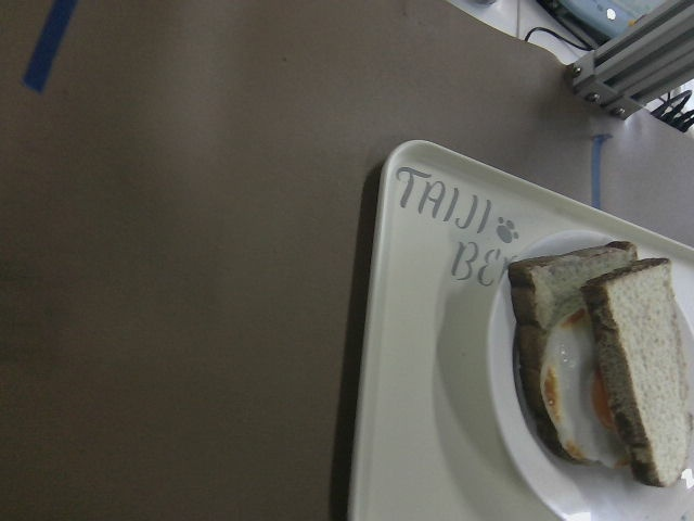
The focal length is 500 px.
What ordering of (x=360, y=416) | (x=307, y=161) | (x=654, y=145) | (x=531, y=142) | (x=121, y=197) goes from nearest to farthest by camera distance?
(x=121, y=197) < (x=360, y=416) < (x=307, y=161) < (x=531, y=142) < (x=654, y=145)

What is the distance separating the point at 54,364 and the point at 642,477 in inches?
13.44

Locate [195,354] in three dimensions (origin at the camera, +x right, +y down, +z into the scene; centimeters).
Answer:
(-7.7, 4.6, 25.7)

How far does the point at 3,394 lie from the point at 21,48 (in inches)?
6.72

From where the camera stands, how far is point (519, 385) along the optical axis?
32.7 centimetres

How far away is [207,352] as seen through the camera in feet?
0.850

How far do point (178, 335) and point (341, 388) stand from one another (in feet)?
0.307

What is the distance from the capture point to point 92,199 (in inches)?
9.96

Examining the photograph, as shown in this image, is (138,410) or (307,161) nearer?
(138,410)

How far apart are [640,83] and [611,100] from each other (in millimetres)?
28

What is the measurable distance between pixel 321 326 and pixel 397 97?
0.172 metres

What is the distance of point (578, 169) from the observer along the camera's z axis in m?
0.420

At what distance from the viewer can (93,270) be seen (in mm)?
246

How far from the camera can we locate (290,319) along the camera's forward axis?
0.281 meters

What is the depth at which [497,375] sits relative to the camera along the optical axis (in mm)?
317

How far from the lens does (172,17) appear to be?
29.3 cm

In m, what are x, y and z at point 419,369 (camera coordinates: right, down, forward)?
(0.044, 0.065, 0.310)

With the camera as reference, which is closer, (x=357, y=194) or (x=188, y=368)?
(x=188, y=368)

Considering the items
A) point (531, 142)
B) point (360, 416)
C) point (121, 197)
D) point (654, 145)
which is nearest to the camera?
point (121, 197)

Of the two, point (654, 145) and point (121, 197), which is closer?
point (121, 197)

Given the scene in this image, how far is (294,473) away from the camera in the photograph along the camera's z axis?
0.263 m

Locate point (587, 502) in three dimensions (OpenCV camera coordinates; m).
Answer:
(0.156, 0.155, 0.327)

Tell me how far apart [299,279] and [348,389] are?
0.068 metres
